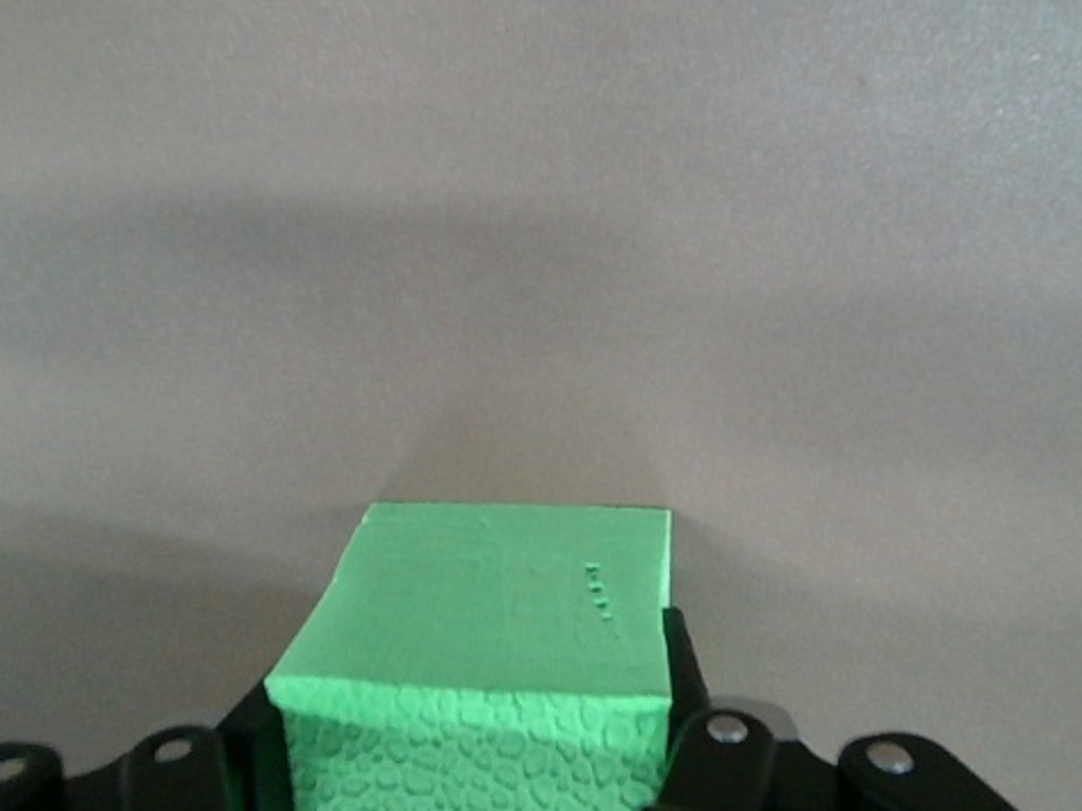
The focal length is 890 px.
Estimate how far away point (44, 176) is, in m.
0.17
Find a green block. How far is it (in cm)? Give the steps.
Location: (472, 695)
Edges: (267, 687), (668, 687)
Apparent size = 668 − 267 = 401 px
True size ≈ 5.7 cm
Distance = focal length × true size ÷ apparent size = 890 × 5.7 ÷ 401 = 12.7 cm
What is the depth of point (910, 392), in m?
0.17
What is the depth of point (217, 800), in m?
0.10
